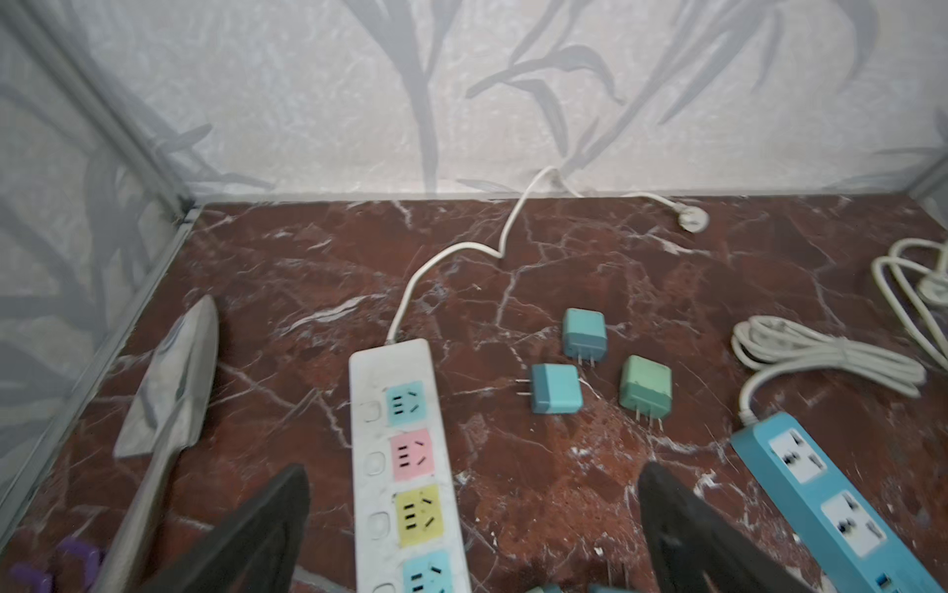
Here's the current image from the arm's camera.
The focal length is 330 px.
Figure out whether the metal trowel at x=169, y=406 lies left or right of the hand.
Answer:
Left.
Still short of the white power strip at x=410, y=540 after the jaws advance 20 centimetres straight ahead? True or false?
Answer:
False.
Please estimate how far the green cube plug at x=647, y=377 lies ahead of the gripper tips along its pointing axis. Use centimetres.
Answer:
19.7 centimetres.
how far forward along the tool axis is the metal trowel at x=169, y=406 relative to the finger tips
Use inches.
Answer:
6.9 inches.
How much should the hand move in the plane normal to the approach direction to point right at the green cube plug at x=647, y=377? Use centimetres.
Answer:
Right: 17.4 centimetres, down: 13.0 centimetres.
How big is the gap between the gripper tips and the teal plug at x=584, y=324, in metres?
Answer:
0.296 metres.
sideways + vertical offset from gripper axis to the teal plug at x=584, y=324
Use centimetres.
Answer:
Right: 12.3 centimetres, down: 10.4 centimetres.
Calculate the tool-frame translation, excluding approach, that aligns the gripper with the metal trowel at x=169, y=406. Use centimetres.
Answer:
Left: 29.0 centimetres, down: 14.5 centimetres.
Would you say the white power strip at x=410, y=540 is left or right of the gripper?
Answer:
Left.
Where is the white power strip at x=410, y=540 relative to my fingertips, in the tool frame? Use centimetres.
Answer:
Left: 4.7 centimetres, down: 18.2 centimetres, forward: 8.4 centimetres.
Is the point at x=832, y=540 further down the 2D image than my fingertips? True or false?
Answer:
True.
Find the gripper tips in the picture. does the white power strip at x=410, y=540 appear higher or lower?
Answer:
Lower.
